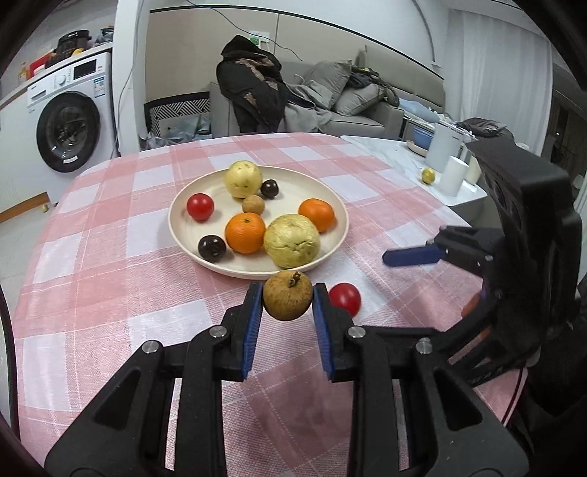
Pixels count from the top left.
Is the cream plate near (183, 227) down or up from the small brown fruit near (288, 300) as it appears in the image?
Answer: Up
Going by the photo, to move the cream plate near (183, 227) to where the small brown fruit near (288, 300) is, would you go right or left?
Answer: Right
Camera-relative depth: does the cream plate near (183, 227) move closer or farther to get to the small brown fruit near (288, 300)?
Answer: Closer
